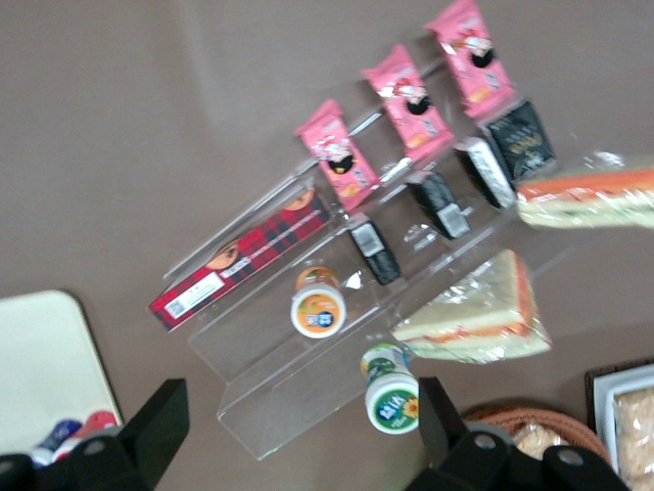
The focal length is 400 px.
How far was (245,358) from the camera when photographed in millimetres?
586

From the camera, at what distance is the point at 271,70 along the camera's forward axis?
0.505 metres

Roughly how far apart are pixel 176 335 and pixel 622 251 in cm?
67.3

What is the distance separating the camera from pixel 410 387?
0.358 metres

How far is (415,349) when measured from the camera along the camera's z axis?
16.56 inches

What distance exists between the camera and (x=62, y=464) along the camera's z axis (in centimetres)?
9.0

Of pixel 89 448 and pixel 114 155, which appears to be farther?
pixel 114 155

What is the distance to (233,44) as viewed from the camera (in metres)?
0.497

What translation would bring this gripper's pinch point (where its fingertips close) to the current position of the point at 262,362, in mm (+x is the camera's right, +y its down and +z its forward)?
(-82, 101, 366)

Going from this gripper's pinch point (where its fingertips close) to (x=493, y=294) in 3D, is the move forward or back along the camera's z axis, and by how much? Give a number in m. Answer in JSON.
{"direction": "forward", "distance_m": 0.201}

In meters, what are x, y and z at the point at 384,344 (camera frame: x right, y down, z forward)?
(0.058, 0.107, 0.427)

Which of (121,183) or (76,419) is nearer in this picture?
(121,183)

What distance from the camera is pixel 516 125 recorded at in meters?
0.409

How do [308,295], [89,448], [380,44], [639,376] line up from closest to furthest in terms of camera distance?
[89,448] → [308,295] → [380,44] → [639,376]

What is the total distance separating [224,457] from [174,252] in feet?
1.154

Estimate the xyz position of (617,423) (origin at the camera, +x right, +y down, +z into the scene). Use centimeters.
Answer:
(42.2, 26.2, 57.5)

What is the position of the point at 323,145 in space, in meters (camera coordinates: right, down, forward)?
(-0.009, -0.117, 0.462)

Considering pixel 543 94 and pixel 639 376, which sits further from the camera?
pixel 639 376

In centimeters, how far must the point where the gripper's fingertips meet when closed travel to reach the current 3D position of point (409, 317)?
28.2

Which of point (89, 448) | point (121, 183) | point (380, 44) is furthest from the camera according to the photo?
point (121, 183)

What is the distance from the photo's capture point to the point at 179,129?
51.9cm

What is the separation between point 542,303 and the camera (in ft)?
1.936

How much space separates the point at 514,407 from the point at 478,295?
1.140 feet

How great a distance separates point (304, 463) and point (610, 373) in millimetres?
511

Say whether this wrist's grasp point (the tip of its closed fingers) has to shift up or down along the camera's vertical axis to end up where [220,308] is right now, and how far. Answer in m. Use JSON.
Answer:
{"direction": "down", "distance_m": 0.036}

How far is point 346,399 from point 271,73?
16.32 inches

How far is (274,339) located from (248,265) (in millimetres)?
171
